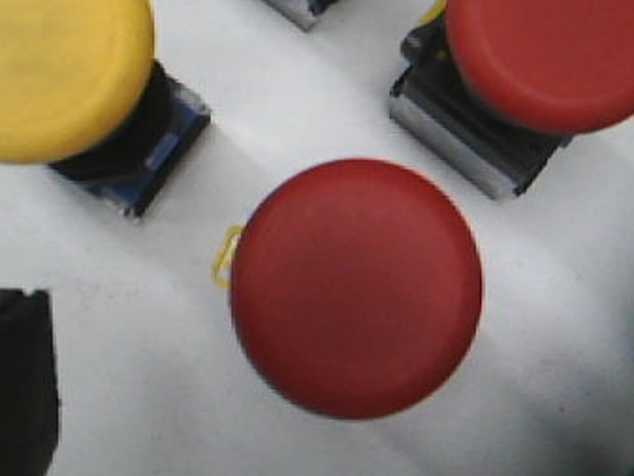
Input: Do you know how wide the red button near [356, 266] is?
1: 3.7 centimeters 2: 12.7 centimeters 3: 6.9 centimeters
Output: 1: 3.7 centimeters
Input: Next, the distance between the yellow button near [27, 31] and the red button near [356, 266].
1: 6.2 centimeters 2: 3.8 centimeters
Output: 1: 6.2 centimeters
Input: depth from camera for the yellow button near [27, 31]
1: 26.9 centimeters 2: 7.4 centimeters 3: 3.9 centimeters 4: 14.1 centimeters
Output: 4: 14.1 centimeters
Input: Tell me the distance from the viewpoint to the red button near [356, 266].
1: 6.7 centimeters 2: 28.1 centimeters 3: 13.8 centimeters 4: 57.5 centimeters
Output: 3: 13.8 centimeters
